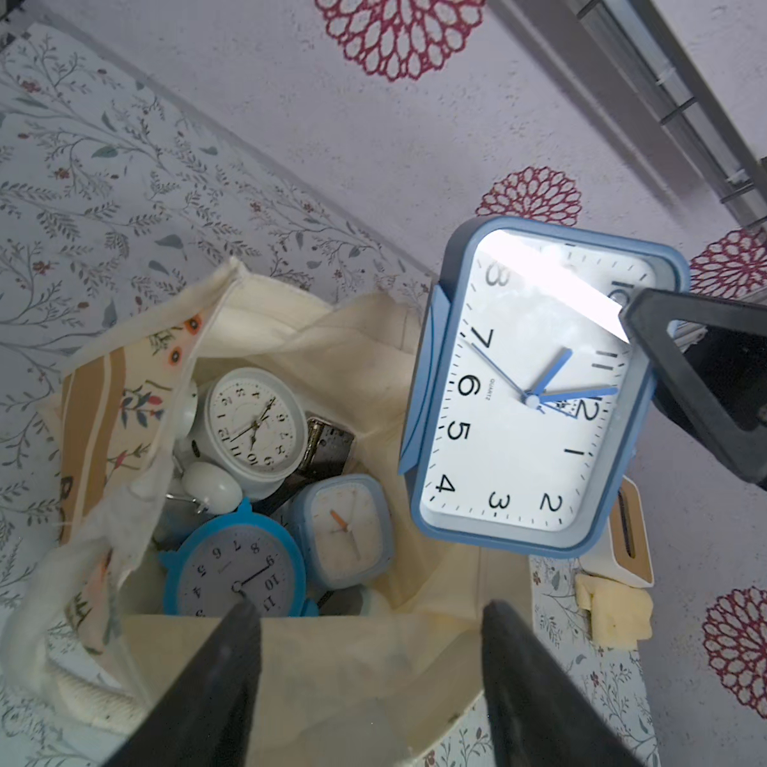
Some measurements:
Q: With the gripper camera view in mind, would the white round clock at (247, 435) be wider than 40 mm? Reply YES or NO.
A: YES
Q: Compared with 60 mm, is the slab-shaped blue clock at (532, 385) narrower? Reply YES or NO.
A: NO
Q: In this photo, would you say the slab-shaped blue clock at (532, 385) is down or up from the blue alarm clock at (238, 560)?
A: up
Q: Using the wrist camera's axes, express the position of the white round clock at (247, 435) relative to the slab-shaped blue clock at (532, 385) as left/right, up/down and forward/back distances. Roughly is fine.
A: 177 mm to the left, 43 mm down and 185 mm forward
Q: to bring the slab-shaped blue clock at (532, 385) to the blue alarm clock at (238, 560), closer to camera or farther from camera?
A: farther
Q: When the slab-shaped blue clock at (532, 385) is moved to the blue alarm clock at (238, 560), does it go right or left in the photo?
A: left
